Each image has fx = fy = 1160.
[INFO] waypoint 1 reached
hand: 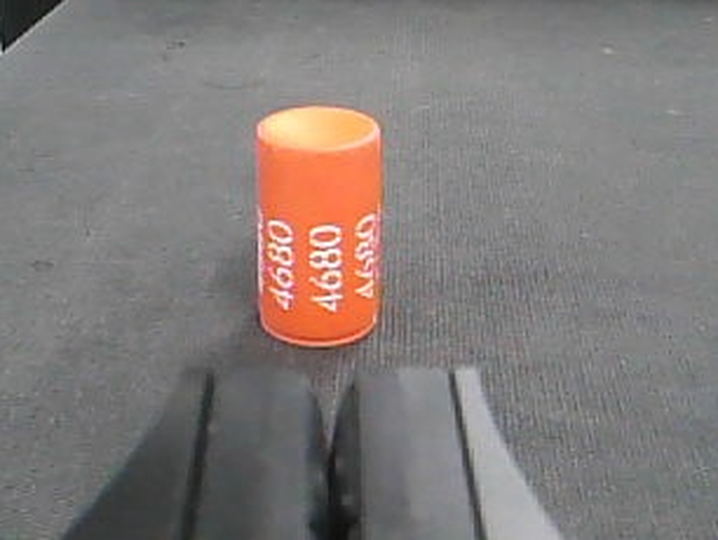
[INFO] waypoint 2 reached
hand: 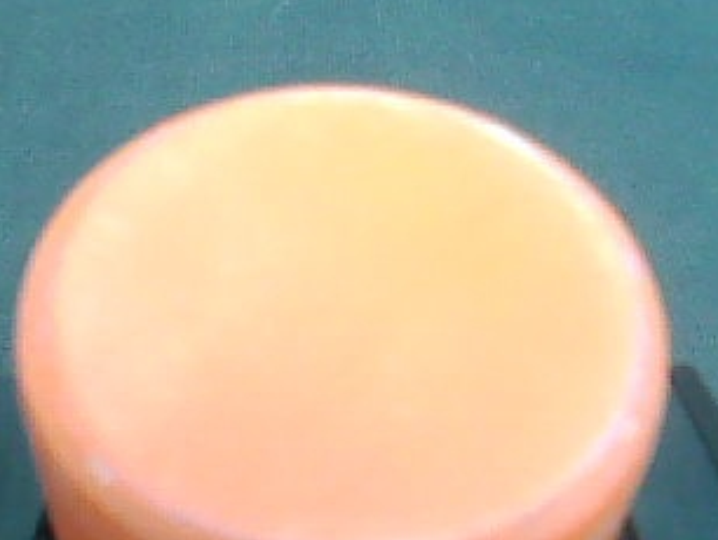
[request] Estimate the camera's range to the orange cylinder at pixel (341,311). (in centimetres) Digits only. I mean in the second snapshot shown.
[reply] 8.6
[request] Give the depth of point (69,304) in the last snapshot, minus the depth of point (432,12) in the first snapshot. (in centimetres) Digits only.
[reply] -75.7
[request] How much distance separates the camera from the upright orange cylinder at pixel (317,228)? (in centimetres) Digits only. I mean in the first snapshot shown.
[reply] 41.0
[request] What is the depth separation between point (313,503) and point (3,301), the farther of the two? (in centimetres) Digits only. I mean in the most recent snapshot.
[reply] 43.4
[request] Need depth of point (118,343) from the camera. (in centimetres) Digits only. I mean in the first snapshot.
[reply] 43.4
